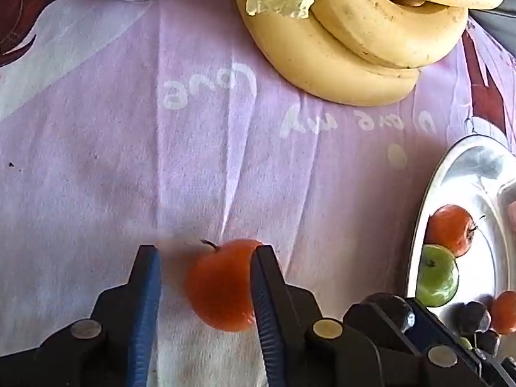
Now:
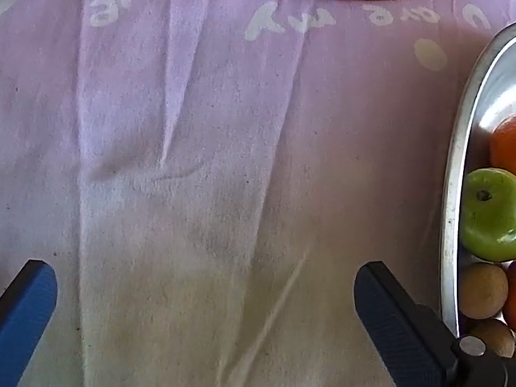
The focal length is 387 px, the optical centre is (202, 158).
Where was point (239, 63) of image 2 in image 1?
[275, 157]
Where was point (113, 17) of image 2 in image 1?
[183, 102]
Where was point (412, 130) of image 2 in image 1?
[381, 215]
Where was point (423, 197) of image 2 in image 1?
[384, 262]
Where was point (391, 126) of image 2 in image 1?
[368, 211]
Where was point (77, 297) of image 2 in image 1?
[154, 345]
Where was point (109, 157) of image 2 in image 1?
[180, 229]
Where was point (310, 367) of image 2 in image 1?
hidden
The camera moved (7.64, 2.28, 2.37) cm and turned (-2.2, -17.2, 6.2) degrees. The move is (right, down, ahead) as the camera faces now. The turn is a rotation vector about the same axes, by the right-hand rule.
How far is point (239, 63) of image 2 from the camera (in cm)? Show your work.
Match in image 1: (275, 157)
Lens distortion: small
Corrected for the turn = (275, 157) rotated by (2.2, 17.2, -6.2) degrees = (405, 126)
Parallax in x = 405 - 239 = 166 px
Pixels from centre = 405 - 202 = 203 px
Depth = (focal length · move right - pixels from centre · move ahead) / parallax = (387 · 7.64 - 203 · 2.37) / 166 = (2956.68 - 481.11) / 166 = 2475.57 / 166 = 14.9 cm
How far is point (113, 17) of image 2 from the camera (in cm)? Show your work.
Match in image 1: (183, 102)
Lens distortion: too large to triangulate
Depth by eye ≈ 14.8 cm
